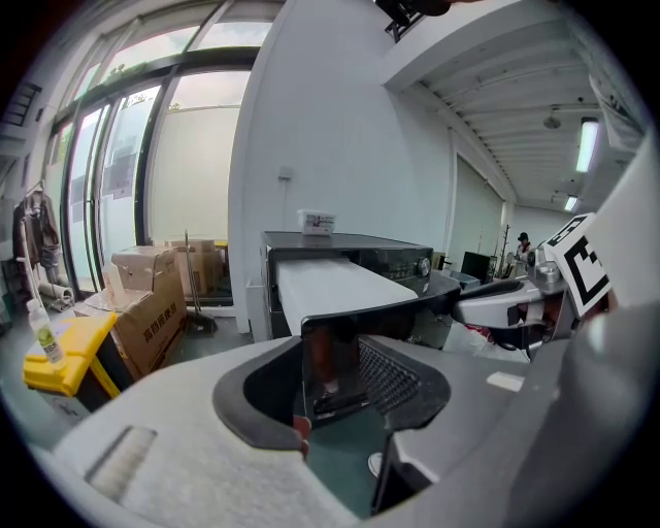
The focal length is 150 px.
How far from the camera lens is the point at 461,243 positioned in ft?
6.504

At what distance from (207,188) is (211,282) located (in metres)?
0.985

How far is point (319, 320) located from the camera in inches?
4.01

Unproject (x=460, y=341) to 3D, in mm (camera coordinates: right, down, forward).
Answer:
(884, 539, 804)

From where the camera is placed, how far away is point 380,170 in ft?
3.869

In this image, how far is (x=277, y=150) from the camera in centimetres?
89.2

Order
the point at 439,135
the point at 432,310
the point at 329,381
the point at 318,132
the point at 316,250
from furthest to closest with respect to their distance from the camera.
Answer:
the point at 439,135
the point at 318,132
the point at 316,250
the point at 432,310
the point at 329,381

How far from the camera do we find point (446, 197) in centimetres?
156.7

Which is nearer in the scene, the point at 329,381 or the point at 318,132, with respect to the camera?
the point at 329,381

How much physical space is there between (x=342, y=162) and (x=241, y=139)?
733 mm

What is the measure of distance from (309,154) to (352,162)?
1.103 ft

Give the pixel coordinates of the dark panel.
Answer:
[330, 355]

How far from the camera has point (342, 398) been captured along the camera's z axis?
0.111m

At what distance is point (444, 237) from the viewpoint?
1715 mm

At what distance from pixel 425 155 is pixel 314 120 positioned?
1.211 meters

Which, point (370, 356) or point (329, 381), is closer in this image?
point (370, 356)

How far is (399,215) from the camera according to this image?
1.361 metres

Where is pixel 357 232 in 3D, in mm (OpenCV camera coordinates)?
(223, -248, 1248)
